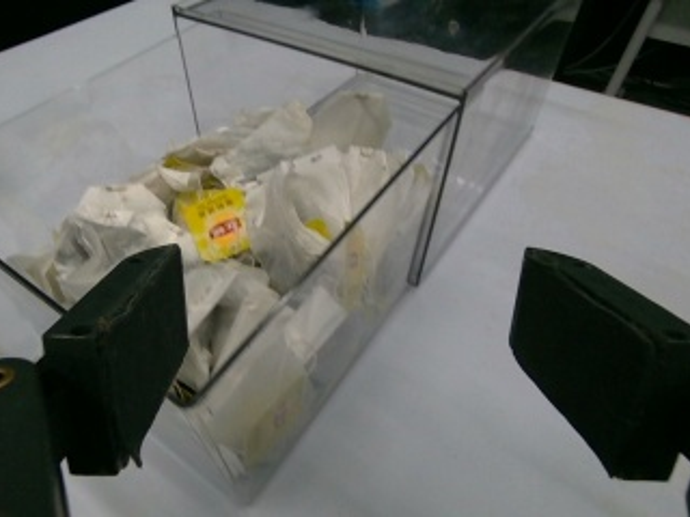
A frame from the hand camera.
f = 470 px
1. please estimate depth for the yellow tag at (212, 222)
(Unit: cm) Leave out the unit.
20.7
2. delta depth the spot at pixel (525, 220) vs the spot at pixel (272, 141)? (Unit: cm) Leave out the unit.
6.5
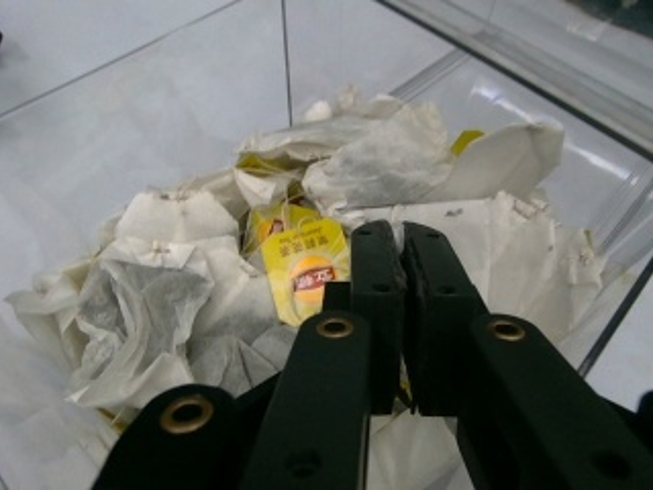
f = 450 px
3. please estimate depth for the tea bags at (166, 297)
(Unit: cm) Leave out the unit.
13.4
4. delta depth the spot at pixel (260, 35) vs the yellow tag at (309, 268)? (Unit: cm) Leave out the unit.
16.3
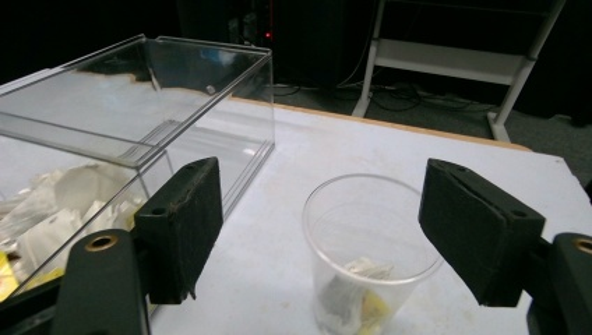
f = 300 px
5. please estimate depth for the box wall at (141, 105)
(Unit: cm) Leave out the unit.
34.5
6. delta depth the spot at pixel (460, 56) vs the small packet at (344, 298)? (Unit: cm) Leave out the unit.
137.9
